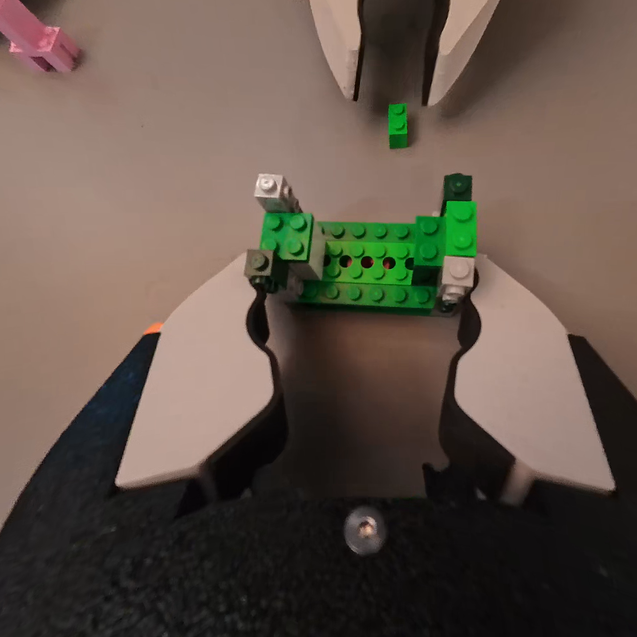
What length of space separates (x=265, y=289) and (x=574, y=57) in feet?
0.583

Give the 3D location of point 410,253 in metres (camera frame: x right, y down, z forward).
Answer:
(0.033, -0.024, 0.123)

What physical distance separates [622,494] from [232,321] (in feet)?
0.283

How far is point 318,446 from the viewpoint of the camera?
5.43 inches

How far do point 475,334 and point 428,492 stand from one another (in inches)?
2.57

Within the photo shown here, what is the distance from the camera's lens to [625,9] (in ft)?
0.459

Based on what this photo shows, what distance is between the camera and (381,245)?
12.6 centimetres

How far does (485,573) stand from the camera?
4.7 centimetres

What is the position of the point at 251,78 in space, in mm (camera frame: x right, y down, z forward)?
(-34, -124, 177)

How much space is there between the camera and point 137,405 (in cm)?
7.8

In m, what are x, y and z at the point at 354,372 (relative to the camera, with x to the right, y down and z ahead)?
(0.015, 0.020, 0.140)

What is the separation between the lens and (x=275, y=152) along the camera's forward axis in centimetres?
16.5

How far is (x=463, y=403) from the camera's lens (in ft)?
0.233

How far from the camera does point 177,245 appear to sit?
0.167 meters

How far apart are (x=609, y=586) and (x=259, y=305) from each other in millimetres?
87

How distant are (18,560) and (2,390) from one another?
5.59 inches

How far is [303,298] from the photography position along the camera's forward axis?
0.132 metres
